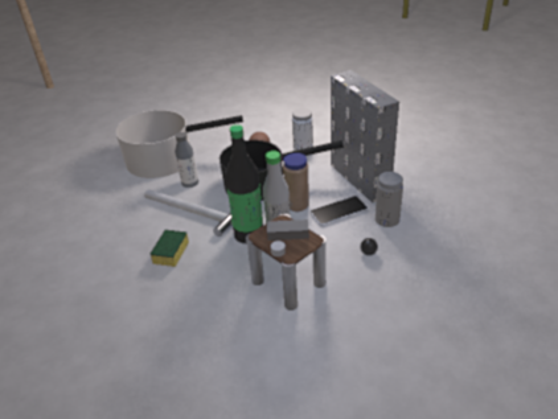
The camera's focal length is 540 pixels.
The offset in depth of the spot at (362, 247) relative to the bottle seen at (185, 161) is -0.23 m.
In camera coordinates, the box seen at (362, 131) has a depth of 1.35 m.
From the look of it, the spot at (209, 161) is 1.63 m from the camera.
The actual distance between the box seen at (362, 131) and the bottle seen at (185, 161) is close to 0.48 m.
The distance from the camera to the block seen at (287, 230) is 1.12 m.
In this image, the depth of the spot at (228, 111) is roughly 1.88 m.
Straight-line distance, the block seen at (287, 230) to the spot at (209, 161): 0.59 m.
